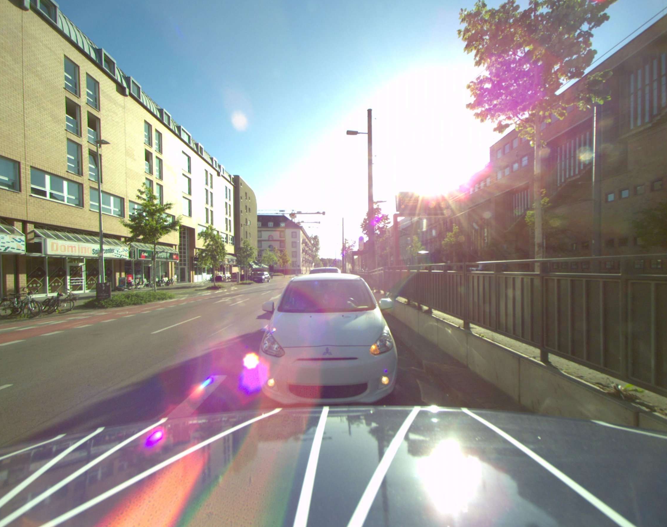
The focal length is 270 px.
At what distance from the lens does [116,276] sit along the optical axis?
22.5m

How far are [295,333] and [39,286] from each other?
22.6m

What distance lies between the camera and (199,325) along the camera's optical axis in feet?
28.5

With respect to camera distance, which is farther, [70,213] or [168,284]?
[168,284]

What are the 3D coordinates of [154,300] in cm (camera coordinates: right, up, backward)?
(-1107, -231, -1630)

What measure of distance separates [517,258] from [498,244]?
3.31 m

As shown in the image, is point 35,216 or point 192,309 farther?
point 35,216

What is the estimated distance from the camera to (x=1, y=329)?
8960 mm

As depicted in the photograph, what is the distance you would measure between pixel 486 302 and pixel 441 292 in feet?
4.54

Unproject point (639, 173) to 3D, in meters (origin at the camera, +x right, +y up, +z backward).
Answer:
(26.37, 7.70, -24.28)

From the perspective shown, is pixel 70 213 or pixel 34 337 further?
pixel 70 213

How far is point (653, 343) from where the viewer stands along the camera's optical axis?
5.51 feet

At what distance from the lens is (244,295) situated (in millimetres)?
19091

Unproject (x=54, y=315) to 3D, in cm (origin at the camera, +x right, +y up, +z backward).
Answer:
(-1199, -224, -1119)

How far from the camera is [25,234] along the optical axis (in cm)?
1535

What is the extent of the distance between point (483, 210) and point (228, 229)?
45854mm

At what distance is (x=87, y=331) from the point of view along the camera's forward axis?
27.2 feet

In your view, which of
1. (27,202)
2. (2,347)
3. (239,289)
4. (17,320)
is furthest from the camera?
(239,289)

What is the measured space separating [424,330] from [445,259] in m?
62.0

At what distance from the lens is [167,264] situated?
30134 mm

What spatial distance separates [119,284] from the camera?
22.6m

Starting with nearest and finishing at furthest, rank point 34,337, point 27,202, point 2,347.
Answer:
point 2,347
point 34,337
point 27,202

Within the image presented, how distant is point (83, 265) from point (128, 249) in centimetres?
339
